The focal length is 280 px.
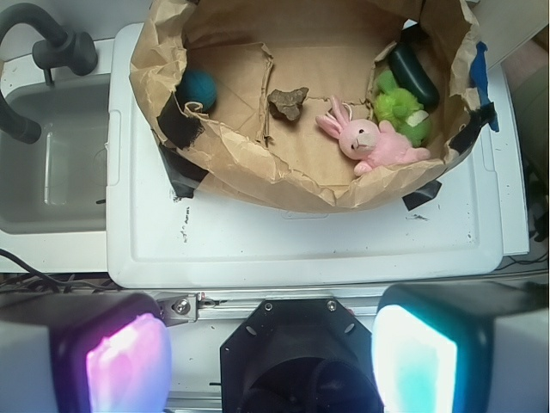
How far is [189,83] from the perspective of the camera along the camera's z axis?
258 mm

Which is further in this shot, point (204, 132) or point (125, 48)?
point (125, 48)

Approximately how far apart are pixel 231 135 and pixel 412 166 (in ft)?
0.355

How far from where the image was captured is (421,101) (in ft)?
0.879

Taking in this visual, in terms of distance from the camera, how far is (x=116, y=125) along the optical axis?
30.0 centimetres

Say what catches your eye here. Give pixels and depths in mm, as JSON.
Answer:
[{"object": "pink bunny", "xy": [371, 140], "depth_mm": 247}, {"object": "crumpled brown paper enclosure", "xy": [259, 172], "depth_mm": 166}, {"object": "lime-green plush toy", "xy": [401, 113], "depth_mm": 255}]

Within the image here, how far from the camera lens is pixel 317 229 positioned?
0.923 ft

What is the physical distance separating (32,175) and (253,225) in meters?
0.325

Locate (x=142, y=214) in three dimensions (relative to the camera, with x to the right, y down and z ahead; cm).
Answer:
(-12.3, 0.4, 29.0)

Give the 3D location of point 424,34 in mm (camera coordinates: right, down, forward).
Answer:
(164, -177, 268)

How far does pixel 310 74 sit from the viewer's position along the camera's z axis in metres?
0.293

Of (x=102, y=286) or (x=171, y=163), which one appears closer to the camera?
(x=171, y=163)

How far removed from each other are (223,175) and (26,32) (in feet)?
1.191

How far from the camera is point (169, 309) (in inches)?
10.78

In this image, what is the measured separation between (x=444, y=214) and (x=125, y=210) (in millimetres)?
326

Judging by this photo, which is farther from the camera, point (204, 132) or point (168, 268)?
point (168, 268)

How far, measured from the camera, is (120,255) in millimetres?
285

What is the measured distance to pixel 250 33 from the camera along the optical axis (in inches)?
11.59
